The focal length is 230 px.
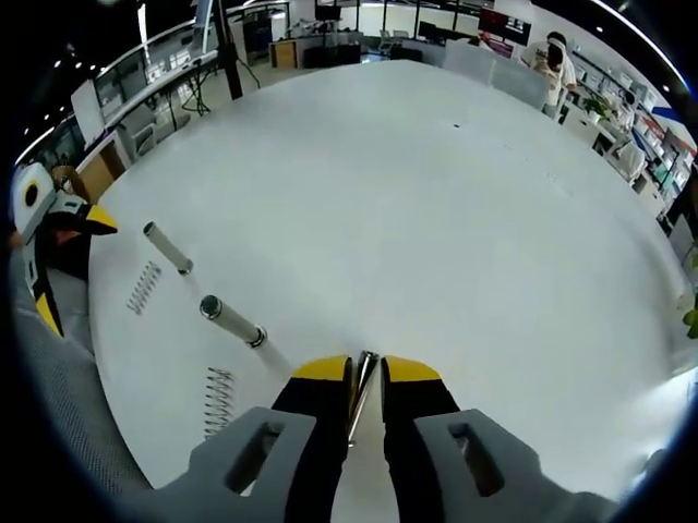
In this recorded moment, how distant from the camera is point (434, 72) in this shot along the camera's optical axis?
1.967 ft

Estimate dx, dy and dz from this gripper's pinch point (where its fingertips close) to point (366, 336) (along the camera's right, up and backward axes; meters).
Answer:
(0.002, 0.012, -0.012)

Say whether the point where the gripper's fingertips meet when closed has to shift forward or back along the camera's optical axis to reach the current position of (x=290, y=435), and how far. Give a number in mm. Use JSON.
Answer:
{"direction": "back", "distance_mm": 78}

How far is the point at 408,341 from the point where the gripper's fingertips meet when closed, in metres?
0.031

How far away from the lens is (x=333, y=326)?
0.141 meters

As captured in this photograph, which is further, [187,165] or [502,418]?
[187,165]

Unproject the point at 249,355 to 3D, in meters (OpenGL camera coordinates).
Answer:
(-0.070, -0.064, -0.128)

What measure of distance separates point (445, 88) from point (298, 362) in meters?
0.659

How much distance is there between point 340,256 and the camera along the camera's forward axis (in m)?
0.170

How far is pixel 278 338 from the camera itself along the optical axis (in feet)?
0.444

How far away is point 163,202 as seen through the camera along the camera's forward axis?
8.43 inches

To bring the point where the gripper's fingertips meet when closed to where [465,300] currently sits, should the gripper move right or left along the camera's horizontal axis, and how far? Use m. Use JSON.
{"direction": "right", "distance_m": 0.073}

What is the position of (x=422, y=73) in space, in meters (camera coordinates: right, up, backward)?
(0.213, 0.603, -0.559)

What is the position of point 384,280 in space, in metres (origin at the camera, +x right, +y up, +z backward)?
(0.018, -0.017, -0.159)

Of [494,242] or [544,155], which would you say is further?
[544,155]

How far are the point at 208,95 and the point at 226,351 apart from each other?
4563 millimetres

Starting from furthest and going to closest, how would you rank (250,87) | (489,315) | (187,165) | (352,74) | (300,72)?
1. (300,72)
2. (250,87)
3. (352,74)
4. (187,165)
5. (489,315)

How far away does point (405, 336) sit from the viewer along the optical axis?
13.8cm

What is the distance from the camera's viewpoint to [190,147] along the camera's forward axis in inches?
11.48

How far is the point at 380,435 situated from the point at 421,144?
1.001ft

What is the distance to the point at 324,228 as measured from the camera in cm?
18.5

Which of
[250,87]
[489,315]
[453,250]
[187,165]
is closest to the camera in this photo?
[489,315]

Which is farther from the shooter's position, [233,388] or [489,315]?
[489,315]

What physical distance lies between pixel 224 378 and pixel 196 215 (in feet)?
0.553

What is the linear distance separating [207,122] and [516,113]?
2.507 ft

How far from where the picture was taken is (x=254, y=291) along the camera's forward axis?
0.153 meters

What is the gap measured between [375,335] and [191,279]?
155 mm
